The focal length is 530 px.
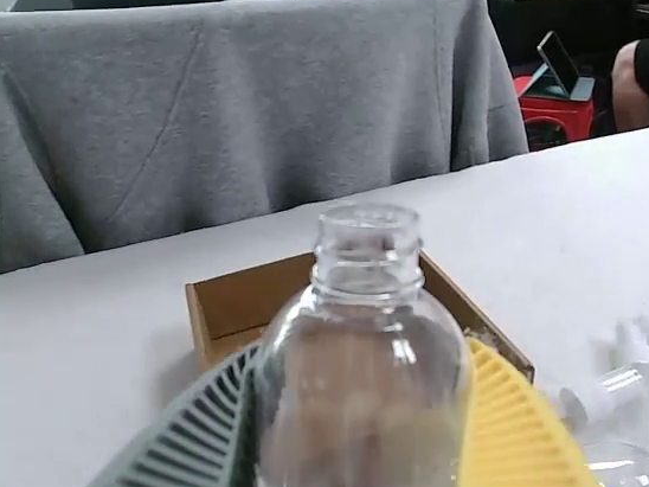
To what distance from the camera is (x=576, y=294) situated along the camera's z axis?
1.311 feet

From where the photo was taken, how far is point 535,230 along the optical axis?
48.1cm

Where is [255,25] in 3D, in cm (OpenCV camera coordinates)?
(-6.0, -18.9, 46.6)

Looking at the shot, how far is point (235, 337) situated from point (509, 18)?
2.503m

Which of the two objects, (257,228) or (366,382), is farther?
(257,228)

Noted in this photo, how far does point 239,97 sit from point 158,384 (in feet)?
0.867

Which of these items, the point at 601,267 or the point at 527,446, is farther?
the point at 601,267

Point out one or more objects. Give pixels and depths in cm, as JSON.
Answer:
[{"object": "box", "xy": [229, 300], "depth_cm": 39.1}]

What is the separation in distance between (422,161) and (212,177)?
0.739ft

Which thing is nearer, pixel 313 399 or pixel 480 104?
pixel 313 399

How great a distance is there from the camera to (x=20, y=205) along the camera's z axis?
0.477 metres

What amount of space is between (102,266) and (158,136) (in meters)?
0.133

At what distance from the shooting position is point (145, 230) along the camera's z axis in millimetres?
534

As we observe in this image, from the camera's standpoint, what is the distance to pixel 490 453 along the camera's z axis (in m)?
0.092

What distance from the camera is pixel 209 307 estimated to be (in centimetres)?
39.0

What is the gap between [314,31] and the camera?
0.473 m

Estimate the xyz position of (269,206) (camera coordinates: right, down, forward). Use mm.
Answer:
(-58, -39, 565)

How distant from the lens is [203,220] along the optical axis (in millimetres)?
549
